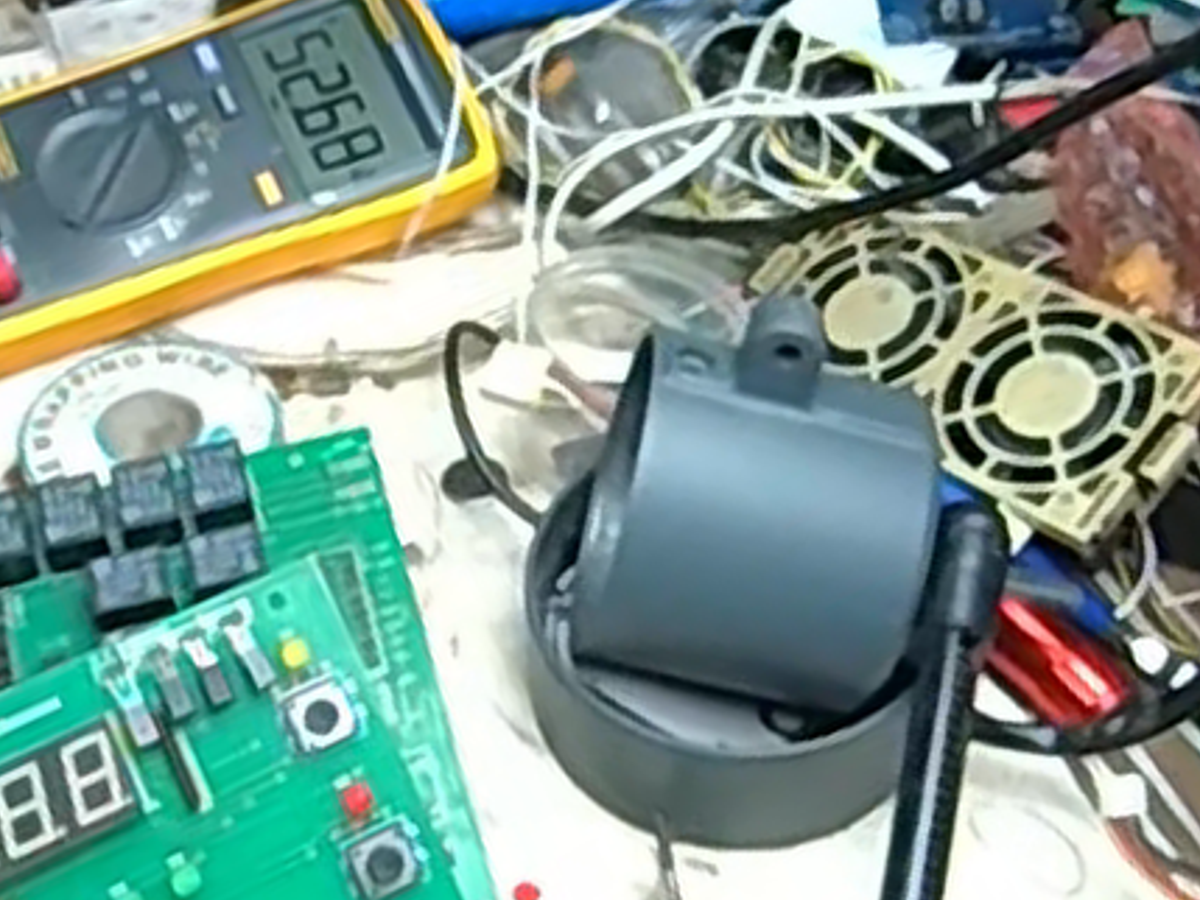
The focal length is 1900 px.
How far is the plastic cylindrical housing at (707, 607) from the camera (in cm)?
45.9
